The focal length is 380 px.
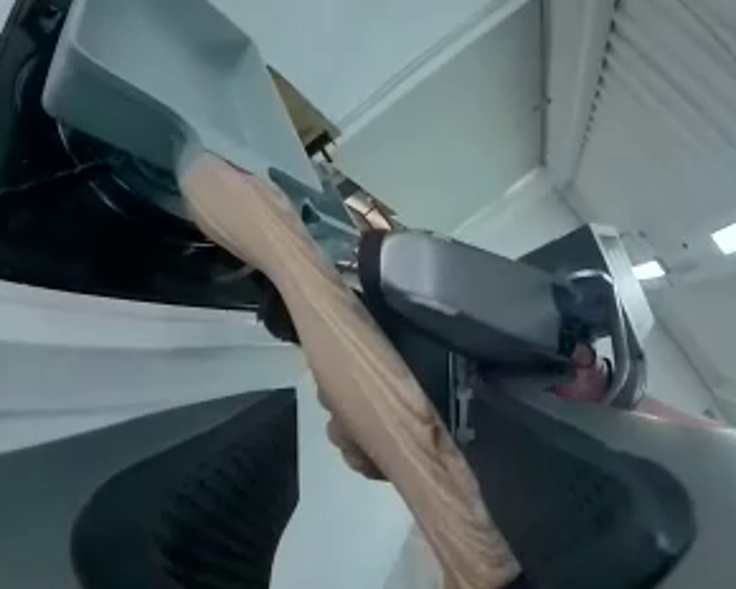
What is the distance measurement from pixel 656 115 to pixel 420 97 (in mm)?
1871

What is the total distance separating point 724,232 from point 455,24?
2.152m

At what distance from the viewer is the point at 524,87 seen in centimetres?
270.2

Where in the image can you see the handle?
(341,361)

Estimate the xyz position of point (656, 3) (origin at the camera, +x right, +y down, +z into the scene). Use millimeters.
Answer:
(1668, -1571, 1419)

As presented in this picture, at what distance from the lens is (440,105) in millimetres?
2389

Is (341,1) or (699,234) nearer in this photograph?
(341,1)

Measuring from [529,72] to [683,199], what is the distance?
180.4 centimetres

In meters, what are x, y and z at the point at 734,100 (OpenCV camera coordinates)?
(2.086, -0.969, 1.425)

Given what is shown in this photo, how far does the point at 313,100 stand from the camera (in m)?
1.573

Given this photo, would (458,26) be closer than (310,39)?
No

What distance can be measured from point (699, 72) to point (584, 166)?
2.880 metres

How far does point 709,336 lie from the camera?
3634mm

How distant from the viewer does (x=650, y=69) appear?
1.909 m

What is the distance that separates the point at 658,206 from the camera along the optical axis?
3172mm

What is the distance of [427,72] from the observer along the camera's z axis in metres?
1.673

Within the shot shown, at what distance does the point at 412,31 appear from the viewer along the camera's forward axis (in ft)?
4.758

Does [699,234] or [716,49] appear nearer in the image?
[716,49]
